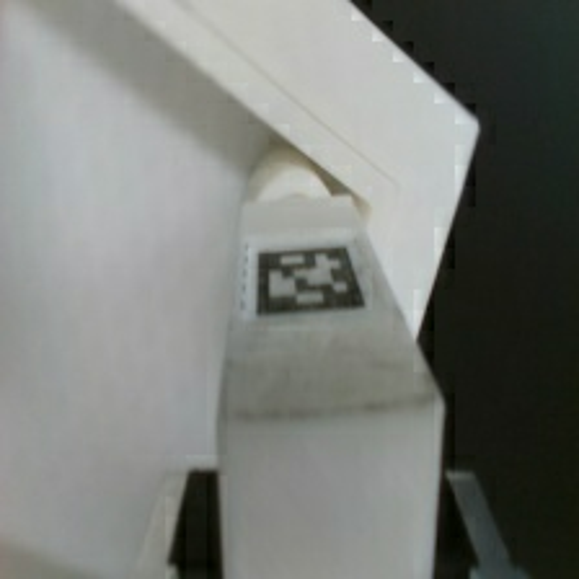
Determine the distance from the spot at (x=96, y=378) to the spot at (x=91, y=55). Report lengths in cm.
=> 6.7 centimetres.
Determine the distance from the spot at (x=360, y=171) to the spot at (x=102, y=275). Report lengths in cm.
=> 9.5 centimetres.
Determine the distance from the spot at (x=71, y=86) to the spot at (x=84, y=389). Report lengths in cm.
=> 6.3 centimetres.
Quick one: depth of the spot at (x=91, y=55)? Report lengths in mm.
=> 137 millimetres.
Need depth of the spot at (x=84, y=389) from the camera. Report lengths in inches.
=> 6.1 inches.
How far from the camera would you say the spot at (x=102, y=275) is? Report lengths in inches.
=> 5.9 inches.
